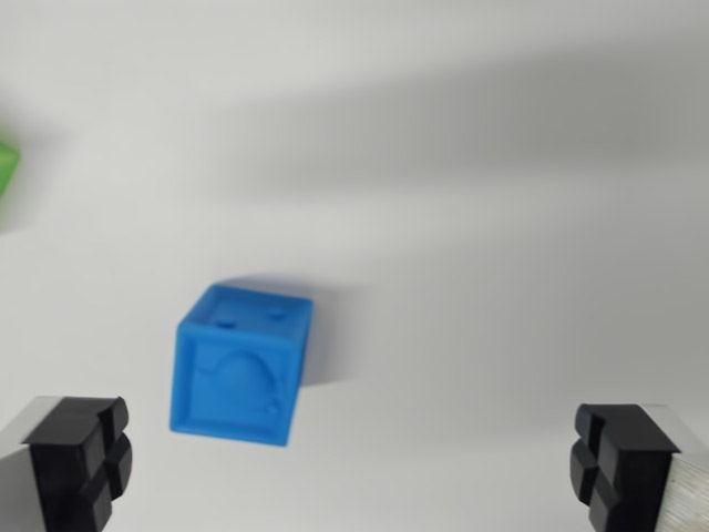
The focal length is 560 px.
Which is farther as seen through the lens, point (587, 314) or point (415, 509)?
point (415, 509)

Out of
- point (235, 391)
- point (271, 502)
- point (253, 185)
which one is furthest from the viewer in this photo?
point (271, 502)

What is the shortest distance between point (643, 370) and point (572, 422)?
47 mm

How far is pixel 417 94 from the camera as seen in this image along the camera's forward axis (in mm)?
263

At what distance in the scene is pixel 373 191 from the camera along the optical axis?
10.88 inches

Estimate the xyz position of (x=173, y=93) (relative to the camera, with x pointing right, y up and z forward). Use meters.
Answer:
(-0.088, 0.081, 0.262)

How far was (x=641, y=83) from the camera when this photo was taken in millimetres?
262

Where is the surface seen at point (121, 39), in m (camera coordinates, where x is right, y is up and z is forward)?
(-0.109, 0.103, 0.255)

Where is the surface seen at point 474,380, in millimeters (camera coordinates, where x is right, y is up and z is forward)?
(61, -62, 308)

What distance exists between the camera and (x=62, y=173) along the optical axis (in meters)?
0.274

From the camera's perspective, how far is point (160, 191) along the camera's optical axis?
276mm

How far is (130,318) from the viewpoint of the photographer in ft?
0.972

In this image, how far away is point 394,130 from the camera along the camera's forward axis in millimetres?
268

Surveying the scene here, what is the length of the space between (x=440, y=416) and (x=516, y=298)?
0.079m

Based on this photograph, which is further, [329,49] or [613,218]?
[613,218]

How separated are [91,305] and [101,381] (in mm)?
44

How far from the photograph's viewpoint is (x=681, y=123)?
0.877ft

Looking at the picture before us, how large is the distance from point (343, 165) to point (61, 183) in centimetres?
13.8

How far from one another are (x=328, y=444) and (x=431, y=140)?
178 millimetres

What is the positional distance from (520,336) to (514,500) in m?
0.105

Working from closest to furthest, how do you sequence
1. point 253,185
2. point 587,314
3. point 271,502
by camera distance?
point 253,185 → point 587,314 → point 271,502

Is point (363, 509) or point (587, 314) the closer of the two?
point (587, 314)

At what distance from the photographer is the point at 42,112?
10.43 inches
